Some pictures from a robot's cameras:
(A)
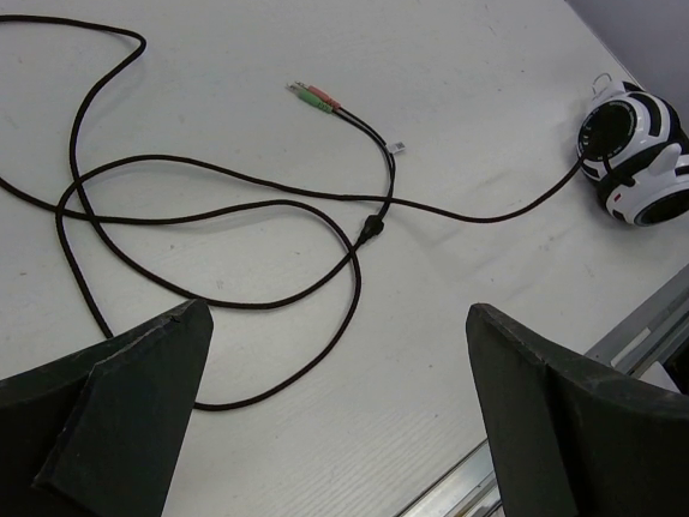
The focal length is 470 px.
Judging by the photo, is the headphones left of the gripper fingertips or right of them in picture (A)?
right
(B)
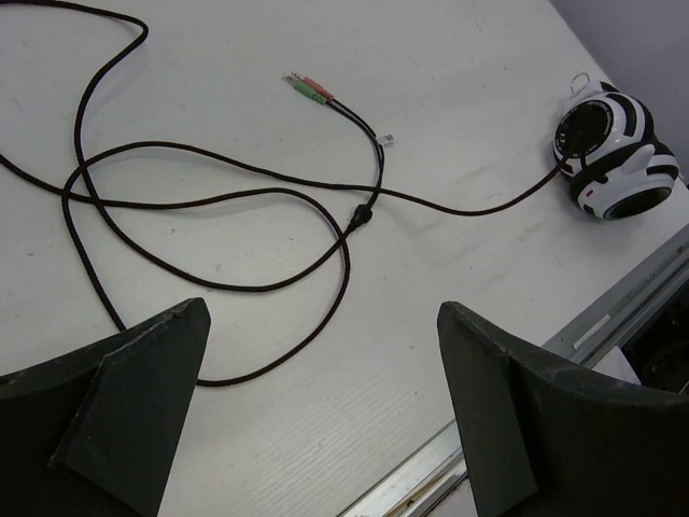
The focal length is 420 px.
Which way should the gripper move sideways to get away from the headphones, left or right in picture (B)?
left
